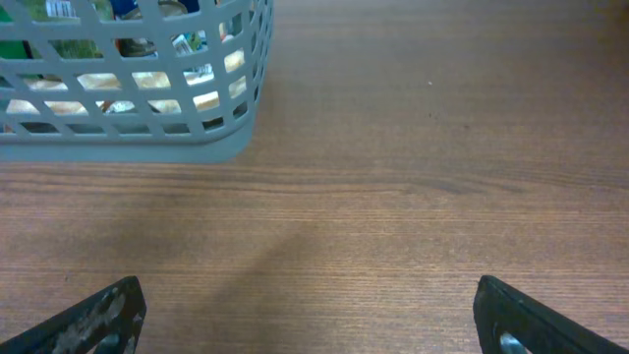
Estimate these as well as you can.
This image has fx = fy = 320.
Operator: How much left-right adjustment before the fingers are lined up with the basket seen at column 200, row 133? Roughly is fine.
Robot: left by 91 mm
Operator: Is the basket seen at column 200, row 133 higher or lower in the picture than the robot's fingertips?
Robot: higher
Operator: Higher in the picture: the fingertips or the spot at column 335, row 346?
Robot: the fingertips
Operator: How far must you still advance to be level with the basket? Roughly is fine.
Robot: about 175 mm
